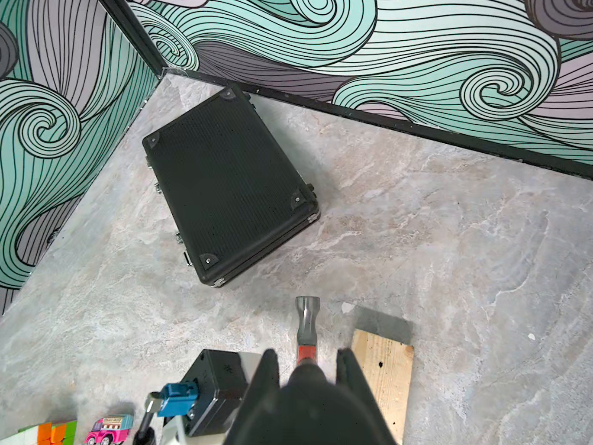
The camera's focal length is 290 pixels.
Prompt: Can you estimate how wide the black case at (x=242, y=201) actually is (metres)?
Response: roughly 0.205 metres

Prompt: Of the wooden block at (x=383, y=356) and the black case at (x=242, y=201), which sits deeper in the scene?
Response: the black case

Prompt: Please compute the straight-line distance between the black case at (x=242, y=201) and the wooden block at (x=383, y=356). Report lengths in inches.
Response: roughly 11.4 inches

